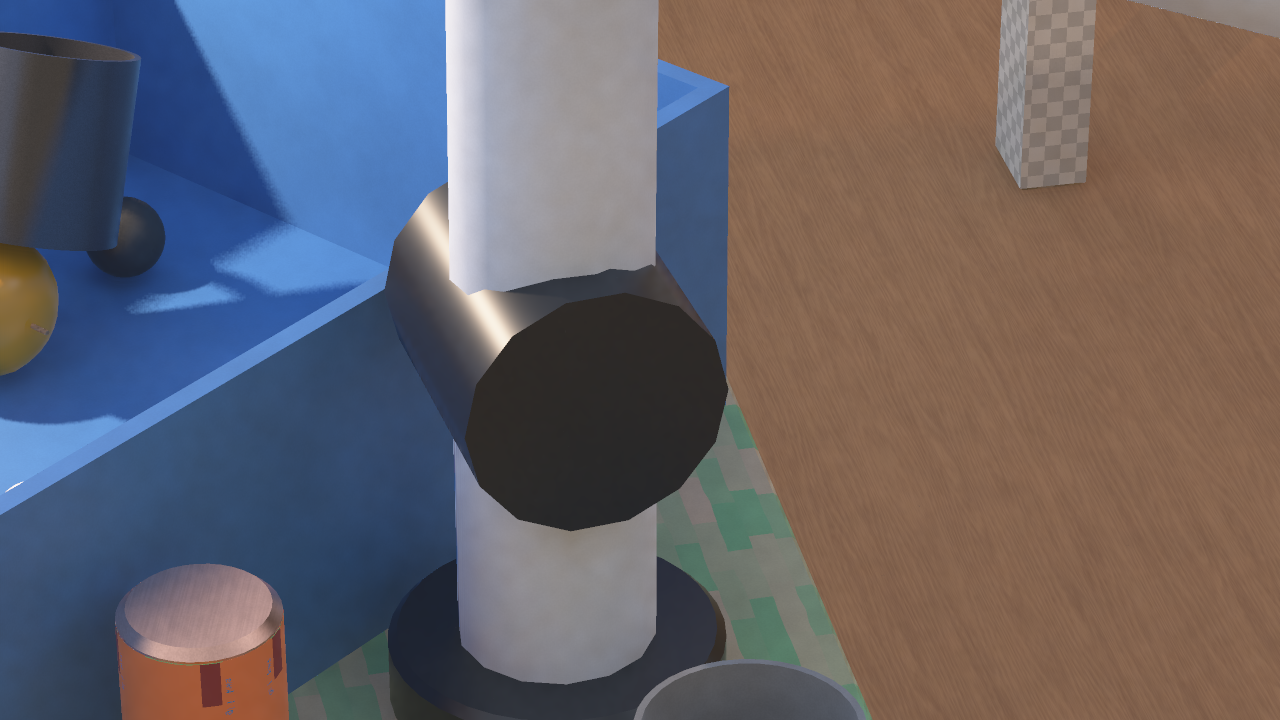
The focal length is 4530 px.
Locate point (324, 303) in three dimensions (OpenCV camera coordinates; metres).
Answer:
(-0.154, -0.028, 2.206)

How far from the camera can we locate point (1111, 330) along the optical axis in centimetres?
371.7

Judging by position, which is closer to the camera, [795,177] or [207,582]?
[207,582]

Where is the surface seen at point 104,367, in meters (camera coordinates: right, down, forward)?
(-0.255, 0.004, 2.156)

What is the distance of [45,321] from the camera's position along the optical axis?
6.983 feet

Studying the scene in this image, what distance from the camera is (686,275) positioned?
2068 millimetres

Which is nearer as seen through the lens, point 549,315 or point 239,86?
point 549,315

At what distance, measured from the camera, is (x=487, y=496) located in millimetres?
1845

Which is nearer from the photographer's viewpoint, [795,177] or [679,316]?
[679,316]

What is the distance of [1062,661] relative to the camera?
10.894 ft

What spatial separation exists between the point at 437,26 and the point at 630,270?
378 mm

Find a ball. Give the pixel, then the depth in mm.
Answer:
(133,241), 2203 mm

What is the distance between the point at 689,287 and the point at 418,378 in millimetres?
188

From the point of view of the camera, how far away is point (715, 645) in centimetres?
190.7

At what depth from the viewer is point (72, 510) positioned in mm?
1781

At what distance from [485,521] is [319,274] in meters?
0.404

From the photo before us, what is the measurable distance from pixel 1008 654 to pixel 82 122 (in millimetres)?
1384

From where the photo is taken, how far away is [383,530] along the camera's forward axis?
1.950 metres
